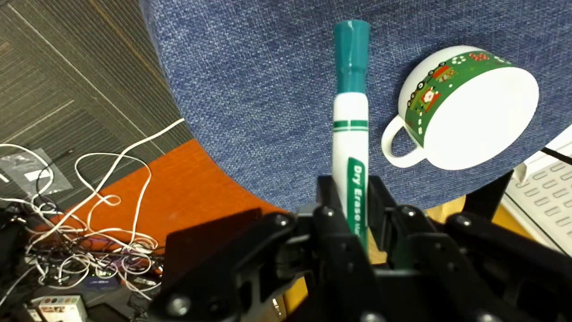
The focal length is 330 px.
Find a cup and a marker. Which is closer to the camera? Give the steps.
Cup: pixel (482, 119), depth ≈ 33.9 cm
Marker: pixel (351, 109), depth ≈ 15.9 cm
Comparison: 15.9 < 33.9
Closer to the camera: marker
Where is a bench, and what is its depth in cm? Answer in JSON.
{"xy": [250, 98], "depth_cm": 35.7}
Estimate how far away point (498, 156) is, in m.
0.52
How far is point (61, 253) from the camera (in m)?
1.50
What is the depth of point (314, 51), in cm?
33.9
